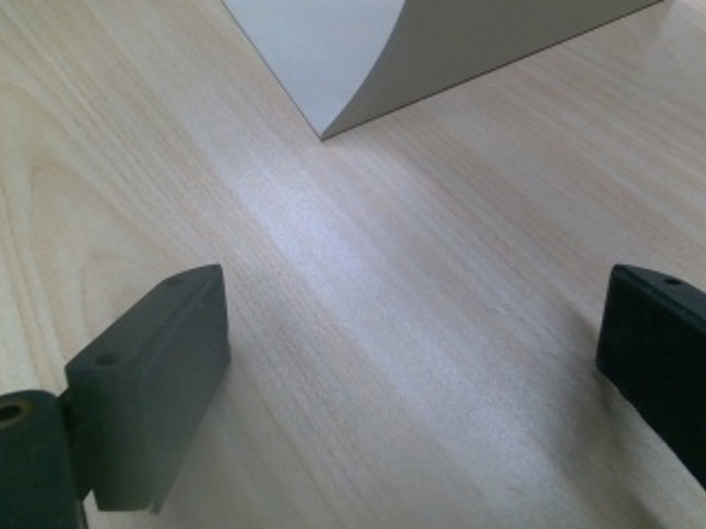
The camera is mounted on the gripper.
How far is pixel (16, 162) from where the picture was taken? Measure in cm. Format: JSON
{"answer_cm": 14}
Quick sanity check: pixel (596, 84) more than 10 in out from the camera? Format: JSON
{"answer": false}
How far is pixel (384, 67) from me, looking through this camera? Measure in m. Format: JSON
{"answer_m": 0.12}
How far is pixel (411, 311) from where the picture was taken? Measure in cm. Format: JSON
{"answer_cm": 11}
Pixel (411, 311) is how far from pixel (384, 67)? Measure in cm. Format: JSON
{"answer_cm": 6}
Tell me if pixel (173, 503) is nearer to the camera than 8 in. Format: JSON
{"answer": true}
